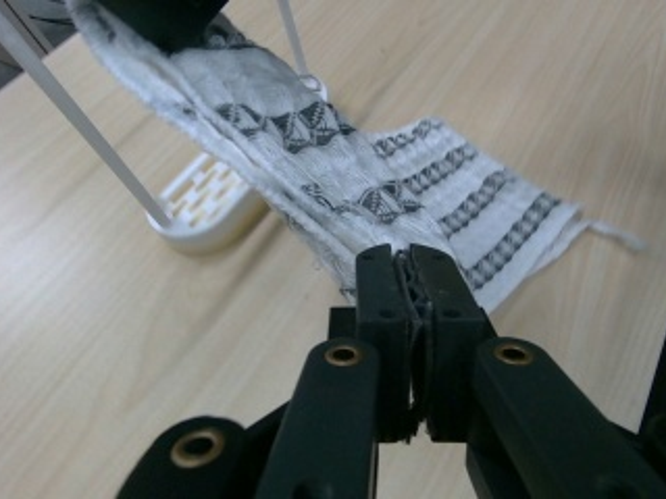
Q1. How far is point (525, 98) located from point (134, 144)? Measure in mm.
A1. The distance separating point (525, 98) and point (134, 144) is roughly 318 mm.

Q2. Along the viewing direction, how far away is point (134, 144)? Measure in mm.
A2. As far as I can tell, point (134, 144) is 388 mm from the camera.

Q3. Can you tell if point (646, 329) is more than 400 mm away from the camera?
A3. no

Q4. What distance is point (329, 208) from the camera at? Measure in mm.
A4. Looking through the camera, point (329, 208) is about 132 mm away.

Q5. how far away is point (538, 381) from the camera in this shot
Measure in mm.
A5. From the lens, point (538, 381) is about 63 mm away.

Q6. Need the closer of point (440, 44) and point (127, 231) to the camera.
A6. Of the two, point (440, 44) and point (127, 231), the one nearest the camera is point (127, 231).

Q7. I need the actual distance from point (127, 231) to point (440, 44), not the on-screen one. Measure in mm.
A7. The vector from point (127, 231) to point (440, 44) has a length of 298 mm.

Q8. What distance is point (525, 98) from the camera at? Measure in mm.
A8. As far as I can tell, point (525, 98) is 336 mm from the camera.

